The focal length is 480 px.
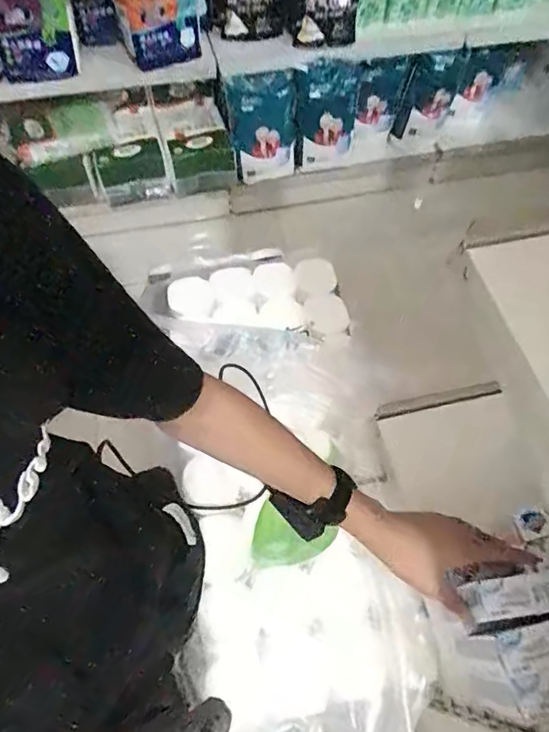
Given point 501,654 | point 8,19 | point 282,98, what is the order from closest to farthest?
point 501,654 < point 8,19 < point 282,98

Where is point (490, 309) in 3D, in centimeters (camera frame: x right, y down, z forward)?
(83.1, -21.6, 186.4)

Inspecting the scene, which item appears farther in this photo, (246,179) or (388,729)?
(246,179)

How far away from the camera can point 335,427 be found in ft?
2.341

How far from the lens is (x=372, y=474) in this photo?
69.5 cm

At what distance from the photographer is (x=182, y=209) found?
166.4 centimetres

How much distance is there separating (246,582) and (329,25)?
142.0cm

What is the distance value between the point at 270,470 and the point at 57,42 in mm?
1267

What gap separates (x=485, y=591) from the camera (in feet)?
1.569

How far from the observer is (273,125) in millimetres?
1528

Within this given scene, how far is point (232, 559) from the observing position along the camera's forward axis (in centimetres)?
64.4

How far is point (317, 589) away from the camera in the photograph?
66.1 centimetres

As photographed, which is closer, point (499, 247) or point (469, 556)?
point (469, 556)

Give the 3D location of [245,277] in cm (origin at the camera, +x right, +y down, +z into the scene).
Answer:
(-5.2, -15.9, 87.2)

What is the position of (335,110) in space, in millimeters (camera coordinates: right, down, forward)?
(186, -778, 1472)

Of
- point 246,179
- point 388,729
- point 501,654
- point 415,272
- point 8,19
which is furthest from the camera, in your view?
point 415,272

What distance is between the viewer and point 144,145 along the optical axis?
4.914 feet

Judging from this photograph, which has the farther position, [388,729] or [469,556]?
[388,729]

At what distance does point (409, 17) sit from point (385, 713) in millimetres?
1732

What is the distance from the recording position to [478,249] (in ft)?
6.003

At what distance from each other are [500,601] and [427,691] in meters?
0.210

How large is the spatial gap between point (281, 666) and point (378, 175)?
1.592 m

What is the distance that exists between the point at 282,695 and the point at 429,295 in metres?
1.592
